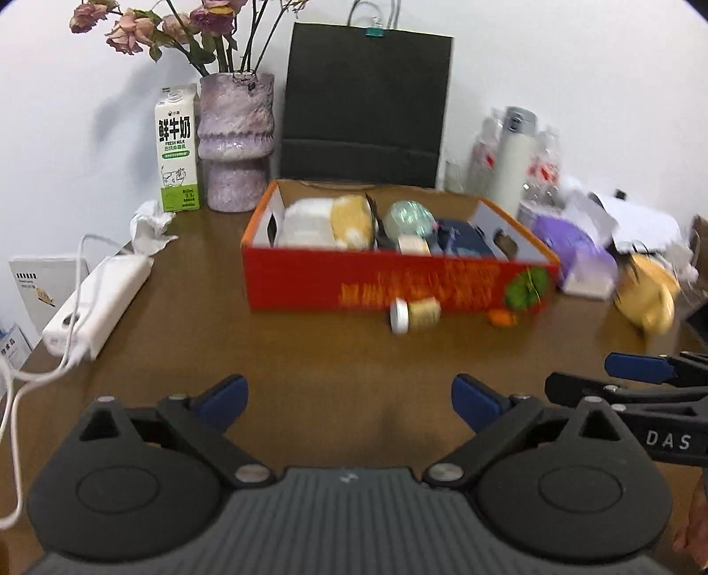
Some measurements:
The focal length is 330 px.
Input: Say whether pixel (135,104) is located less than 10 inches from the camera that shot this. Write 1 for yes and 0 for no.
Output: 0
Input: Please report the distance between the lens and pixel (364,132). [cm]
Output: 46.9 centimetres, roughly.
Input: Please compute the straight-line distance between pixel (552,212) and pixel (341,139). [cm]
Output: Looks like 39.1 centimetres.
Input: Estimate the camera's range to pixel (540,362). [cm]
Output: That's 27.8 centimetres.
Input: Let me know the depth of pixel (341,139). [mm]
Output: Roughly 474 millimetres.
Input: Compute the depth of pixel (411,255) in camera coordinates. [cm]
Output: Pixel (411,255) sits about 28.4 centimetres away.
